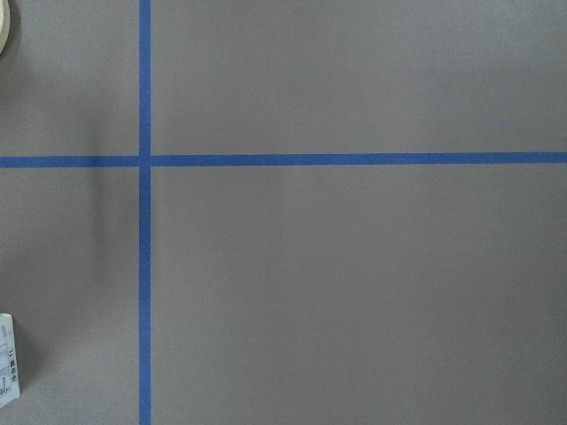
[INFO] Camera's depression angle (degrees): 87
